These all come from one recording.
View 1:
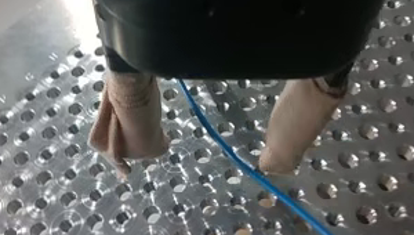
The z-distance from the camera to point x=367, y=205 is 7.8 inches.
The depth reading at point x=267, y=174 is 8.3 inches.
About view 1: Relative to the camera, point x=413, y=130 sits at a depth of 8.5 inches.
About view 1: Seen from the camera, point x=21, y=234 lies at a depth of 8.1 inches.
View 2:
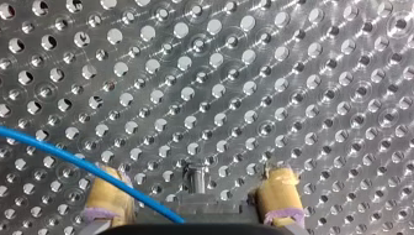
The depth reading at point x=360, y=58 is 9.2 inches.
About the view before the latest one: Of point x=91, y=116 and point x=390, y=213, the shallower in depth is point x=390, y=213.
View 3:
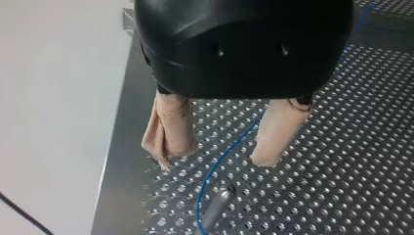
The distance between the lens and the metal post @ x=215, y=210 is 8.7 inches.
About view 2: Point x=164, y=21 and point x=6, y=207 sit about 7.0 inches from each other.
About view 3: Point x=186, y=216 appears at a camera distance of 13.4 inches.
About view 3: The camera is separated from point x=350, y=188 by 15.8 inches.
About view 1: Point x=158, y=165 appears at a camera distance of 8.6 inches.
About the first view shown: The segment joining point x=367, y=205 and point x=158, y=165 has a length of 4.1 inches.
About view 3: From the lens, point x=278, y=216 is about 14.2 inches away.
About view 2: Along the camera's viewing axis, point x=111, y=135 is 9.7 inches out.
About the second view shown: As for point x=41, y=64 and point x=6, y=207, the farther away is point x=6, y=207.
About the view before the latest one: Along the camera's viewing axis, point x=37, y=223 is 10.7 inches out.
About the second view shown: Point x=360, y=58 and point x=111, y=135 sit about 6.5 inches from each other.
